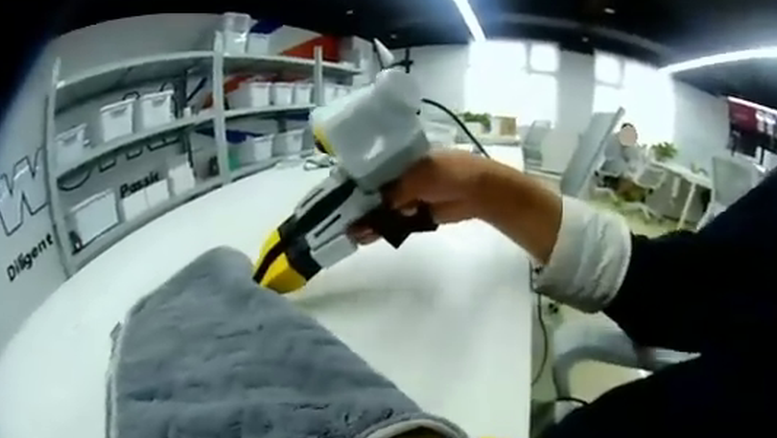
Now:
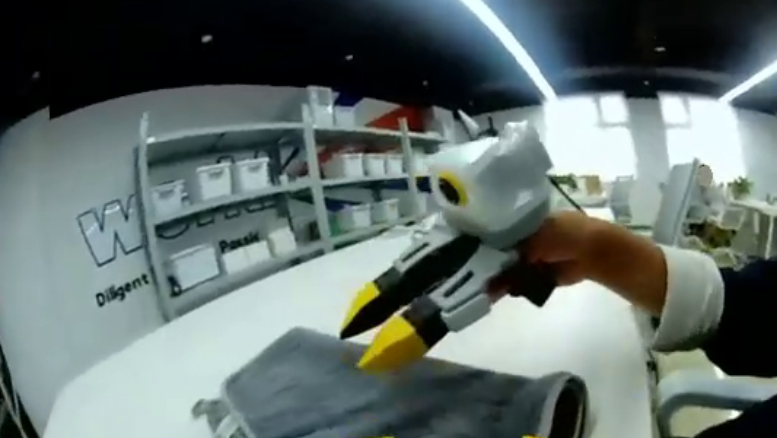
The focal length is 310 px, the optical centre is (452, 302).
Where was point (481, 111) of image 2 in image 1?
[403, 45]
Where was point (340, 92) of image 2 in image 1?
[259, 19]
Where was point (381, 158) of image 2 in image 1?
[289, 87]
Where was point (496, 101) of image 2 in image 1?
[420, 36]
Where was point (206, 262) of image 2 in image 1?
[105, 210]
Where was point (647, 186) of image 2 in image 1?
[564, 134]
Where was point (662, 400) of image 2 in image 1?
[560, 351]
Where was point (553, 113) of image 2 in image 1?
[478, 53]
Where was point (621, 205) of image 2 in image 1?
[533, 148]
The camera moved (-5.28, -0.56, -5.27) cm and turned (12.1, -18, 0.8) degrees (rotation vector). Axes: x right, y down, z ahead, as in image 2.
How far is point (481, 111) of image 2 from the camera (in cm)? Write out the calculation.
In image 1: (403, 45)
Lens distortion: too large to triangulate
Depth ≈ 554.7 cm
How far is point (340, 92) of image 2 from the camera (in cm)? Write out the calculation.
In image 1: (259, 19)
Lens distortion: too large to triangulate
Depth ≈ 330.9 cm
